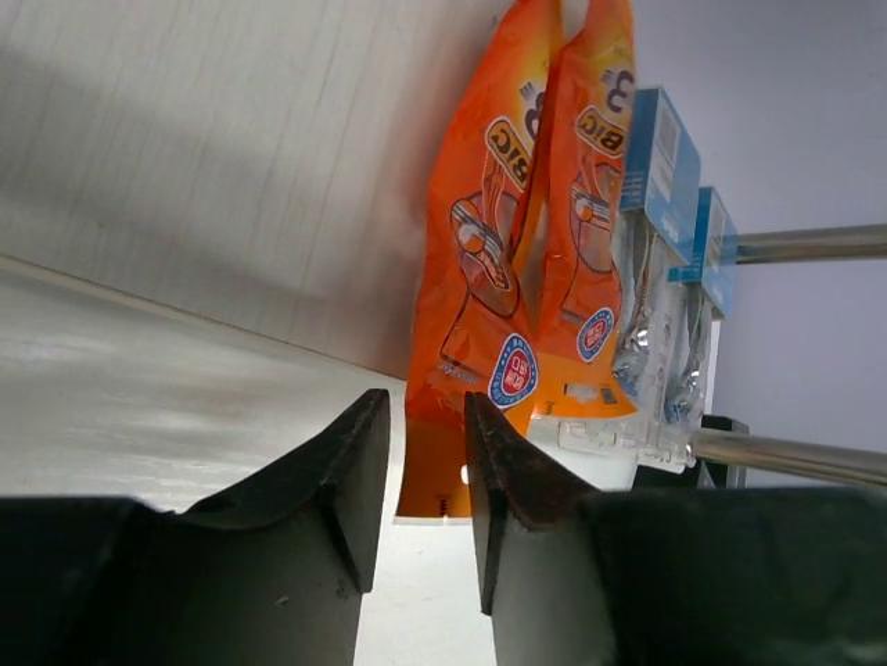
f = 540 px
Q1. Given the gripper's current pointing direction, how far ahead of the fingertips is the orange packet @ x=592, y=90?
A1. Close to 5.5 inches.

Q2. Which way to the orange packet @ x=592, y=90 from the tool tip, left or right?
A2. For the orange packet @ x=592, y=90, it's right.

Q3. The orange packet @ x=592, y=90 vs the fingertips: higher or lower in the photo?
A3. The orange packet @ x=592, y=90 is higher in the photo.

